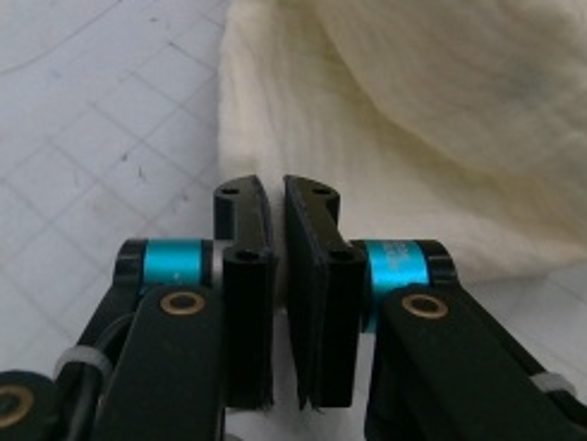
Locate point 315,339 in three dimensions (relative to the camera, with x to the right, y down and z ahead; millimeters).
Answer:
(3, 18, 82)

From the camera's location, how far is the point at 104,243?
149 mm

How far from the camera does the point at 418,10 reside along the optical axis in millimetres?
119

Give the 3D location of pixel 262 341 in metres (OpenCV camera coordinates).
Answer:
(-0.005, 0.018, 0.080)

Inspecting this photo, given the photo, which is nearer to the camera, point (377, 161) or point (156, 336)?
point (156, 336)

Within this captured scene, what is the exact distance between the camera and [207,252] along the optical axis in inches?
3.34

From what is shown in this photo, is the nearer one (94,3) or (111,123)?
(111,123)

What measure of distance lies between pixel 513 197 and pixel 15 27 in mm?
183

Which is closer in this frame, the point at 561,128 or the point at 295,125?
the point at 561,128

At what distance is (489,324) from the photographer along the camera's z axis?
76 mm

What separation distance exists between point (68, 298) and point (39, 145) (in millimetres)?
56

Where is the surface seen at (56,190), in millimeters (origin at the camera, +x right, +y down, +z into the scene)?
(-75, -9, 156)

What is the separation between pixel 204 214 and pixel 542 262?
91 mm

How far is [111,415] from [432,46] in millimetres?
108

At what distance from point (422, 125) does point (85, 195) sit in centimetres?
10.1

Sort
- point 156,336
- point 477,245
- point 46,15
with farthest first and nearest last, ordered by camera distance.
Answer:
1. point 46,15
2. point 477,245
3. point 156,336

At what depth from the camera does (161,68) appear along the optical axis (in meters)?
0.184

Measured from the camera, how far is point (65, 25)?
7.48 inches

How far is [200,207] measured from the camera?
6.26 inches

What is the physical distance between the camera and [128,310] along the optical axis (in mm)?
76

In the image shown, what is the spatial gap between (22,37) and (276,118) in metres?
0.108

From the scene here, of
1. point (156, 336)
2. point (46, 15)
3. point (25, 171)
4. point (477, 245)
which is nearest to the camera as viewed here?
point (156, 336)

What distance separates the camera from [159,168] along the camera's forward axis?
0.537 ft
